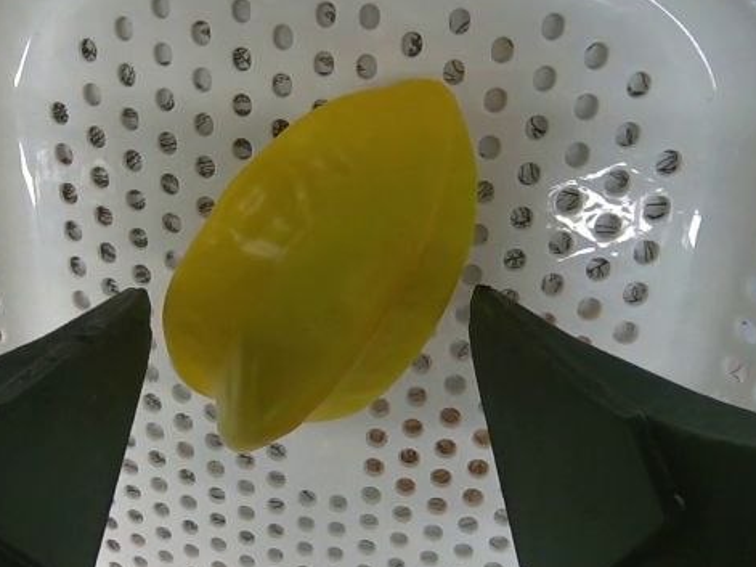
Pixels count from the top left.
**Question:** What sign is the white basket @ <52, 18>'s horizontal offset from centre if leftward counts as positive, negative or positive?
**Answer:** positive

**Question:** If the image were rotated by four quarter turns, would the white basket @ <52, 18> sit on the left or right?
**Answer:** left

